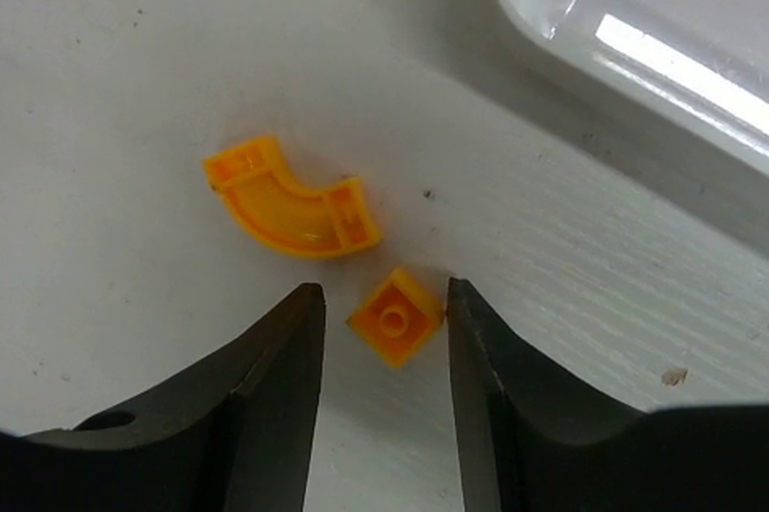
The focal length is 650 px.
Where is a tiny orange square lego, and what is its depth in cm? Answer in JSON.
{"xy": [395, 316], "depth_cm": 14.5}
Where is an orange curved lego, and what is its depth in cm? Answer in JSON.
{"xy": [292, 203], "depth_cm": 15.0}
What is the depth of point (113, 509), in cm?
5.0
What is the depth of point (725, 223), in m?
0.14
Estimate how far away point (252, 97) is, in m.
0.15
